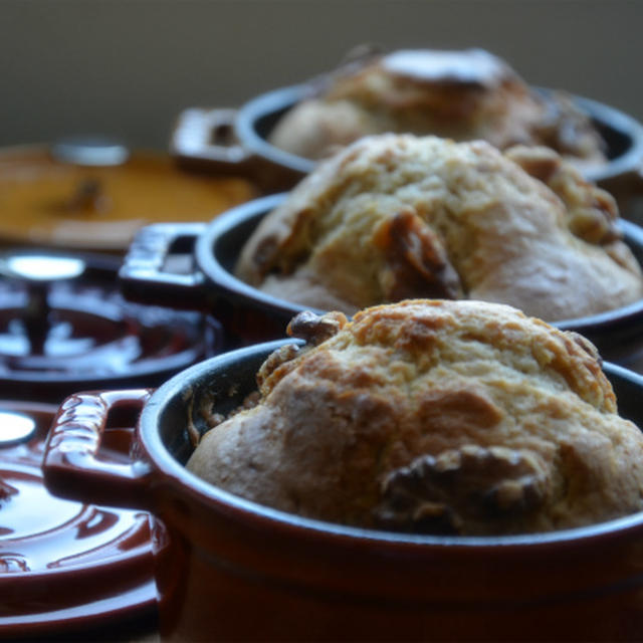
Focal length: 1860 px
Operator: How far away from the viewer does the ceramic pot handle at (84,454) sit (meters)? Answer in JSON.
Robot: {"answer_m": 0.309}
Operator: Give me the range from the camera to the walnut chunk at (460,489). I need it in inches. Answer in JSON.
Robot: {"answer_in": 11.7}
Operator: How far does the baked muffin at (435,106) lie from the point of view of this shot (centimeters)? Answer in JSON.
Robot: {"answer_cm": 56.7}
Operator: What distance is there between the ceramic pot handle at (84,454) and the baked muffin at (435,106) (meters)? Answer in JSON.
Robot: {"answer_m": 0.283}
